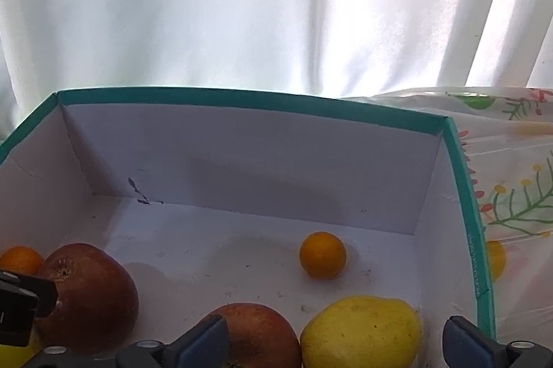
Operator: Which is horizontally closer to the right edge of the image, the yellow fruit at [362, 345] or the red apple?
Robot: the yellow fruit
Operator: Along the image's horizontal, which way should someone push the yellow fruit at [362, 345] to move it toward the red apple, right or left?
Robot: left
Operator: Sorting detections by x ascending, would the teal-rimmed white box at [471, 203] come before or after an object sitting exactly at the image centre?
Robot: after
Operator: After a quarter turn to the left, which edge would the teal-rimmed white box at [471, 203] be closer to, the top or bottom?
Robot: top
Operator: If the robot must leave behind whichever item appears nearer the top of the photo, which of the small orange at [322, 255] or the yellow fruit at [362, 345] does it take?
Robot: the yellow fruit
